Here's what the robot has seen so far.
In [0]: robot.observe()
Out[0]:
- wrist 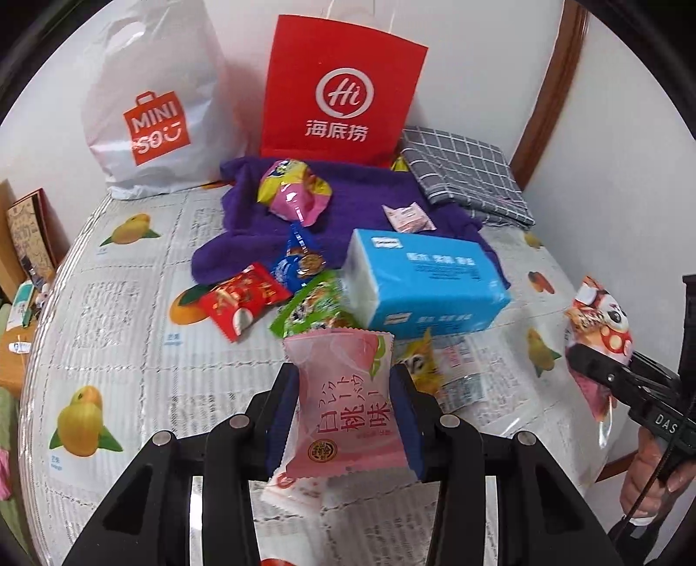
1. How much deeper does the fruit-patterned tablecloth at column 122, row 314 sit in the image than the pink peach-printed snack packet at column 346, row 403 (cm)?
around 8 cm
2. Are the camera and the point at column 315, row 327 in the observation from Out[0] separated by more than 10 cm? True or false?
true
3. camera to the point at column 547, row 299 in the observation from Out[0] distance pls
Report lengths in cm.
around 35 cm
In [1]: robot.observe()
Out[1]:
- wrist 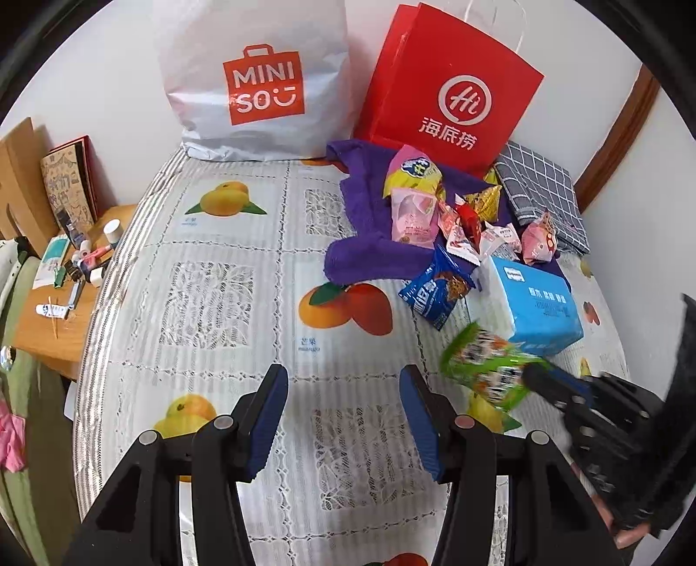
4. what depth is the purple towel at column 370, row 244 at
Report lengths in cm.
around 23 cm
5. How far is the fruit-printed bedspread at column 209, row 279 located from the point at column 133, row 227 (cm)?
around 13 cm
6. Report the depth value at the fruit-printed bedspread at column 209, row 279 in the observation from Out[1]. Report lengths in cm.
around 21 cm
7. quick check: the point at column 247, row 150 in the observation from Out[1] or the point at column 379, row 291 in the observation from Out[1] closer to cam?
the point at column 379, row 291 in the observation from Out[1]
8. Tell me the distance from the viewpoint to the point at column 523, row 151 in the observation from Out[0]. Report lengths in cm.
around 55 cm
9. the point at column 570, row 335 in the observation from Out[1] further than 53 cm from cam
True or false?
false
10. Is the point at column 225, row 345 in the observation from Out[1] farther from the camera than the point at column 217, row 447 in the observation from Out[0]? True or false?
true
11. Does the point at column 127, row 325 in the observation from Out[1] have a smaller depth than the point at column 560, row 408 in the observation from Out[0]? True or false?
true
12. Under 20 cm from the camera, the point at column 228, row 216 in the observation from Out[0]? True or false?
false
